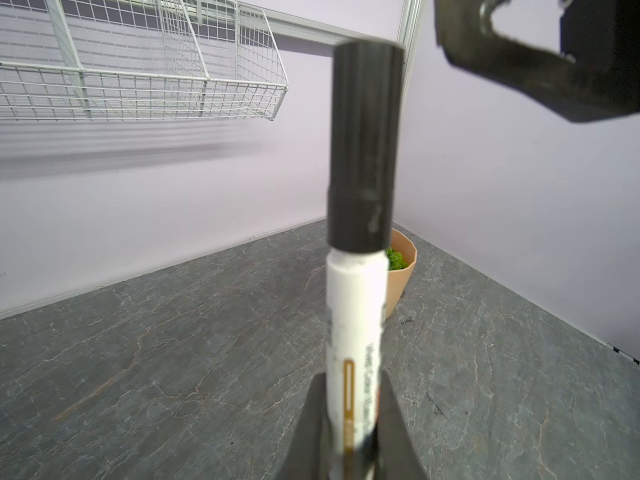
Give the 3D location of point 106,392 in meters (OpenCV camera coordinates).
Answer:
(-0.245, 0.165, 0.341)

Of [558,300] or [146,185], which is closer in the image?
[146,185]

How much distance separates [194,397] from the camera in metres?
0.340

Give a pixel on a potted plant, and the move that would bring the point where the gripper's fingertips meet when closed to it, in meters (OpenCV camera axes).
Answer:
[401, 274], offset (0.109, -0.004, 0.280)

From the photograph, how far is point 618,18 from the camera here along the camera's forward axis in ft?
0.238

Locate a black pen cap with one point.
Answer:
(364, 146)

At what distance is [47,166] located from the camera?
40.7 centimetres

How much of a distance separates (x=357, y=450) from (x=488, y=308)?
544mm

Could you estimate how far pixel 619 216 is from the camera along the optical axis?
44.1cm

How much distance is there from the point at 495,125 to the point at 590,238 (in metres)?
0.285

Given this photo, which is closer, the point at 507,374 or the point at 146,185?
the point at 507,374

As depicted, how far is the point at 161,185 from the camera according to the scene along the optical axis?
0.497m

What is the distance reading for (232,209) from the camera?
591 millimetres

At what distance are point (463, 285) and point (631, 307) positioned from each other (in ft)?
0.985

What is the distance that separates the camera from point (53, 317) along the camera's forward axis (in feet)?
1.387

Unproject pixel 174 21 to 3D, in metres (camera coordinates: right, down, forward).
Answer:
(-0.208, -0.296, 0.409)

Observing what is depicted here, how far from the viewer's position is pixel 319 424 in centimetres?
6.4

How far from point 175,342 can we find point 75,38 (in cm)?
38.4

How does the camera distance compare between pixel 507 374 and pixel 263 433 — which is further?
pixel 507 374
